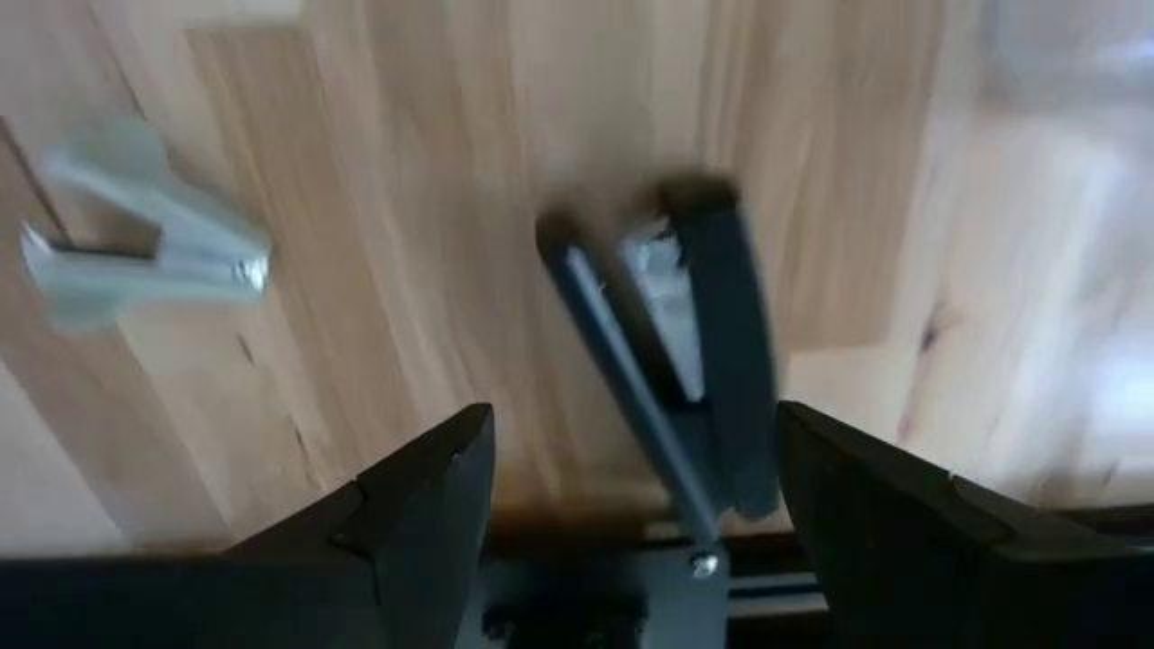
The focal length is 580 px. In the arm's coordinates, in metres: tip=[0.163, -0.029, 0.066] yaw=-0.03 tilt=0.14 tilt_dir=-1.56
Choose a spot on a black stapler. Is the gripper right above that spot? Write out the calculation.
Black stapler: at (677, 334)
Where the gripper would land: (622, 268)
Gap right in the image ~ 0.015 m
Gap up in the image ~ -0.016 m
Image right, in the arm's axes = (cos(yaw), sin(yaw)) = (cos(-0.03), sin(-0.03)) = (1.000, -0.030)
Image up, in the arm's axes = (-sin(yaw), cos(yaw)) = (0.030, 1.000)
Move = gap right * image right + gap up * image up = 0.015 * (1.000, -0.030) + (-0.016) * (0.030, 1.000) = (0.015, -0.016) m
Target = tip + move = (0.163, -0.029) + (0.015, -0.016) = (0.178, -0.045) m
Length of the move = sqrt(0.015**2 + (-0.016)**2) = 0.022 m
Lined up (within 0.02 m)? 0.022 >= 0.02, so no
